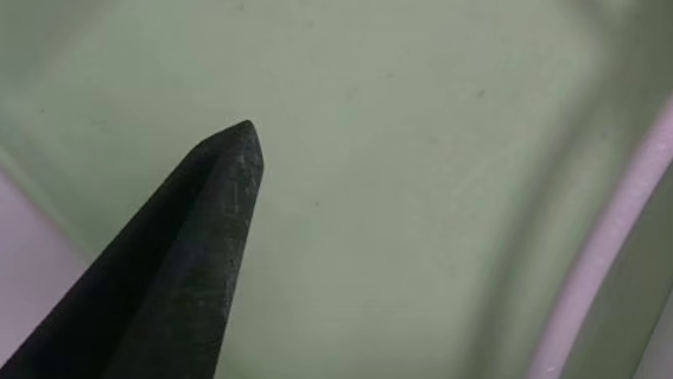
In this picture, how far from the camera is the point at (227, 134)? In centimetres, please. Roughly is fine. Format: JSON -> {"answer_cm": 12}
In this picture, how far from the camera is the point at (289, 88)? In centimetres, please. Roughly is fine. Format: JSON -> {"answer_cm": 17}
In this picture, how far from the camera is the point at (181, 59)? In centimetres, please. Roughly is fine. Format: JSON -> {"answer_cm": 18}
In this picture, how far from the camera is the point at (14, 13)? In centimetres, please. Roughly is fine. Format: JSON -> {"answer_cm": 19}
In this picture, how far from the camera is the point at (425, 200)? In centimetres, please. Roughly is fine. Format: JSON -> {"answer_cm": 16}
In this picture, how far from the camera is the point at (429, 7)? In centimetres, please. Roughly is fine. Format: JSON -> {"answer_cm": 17}
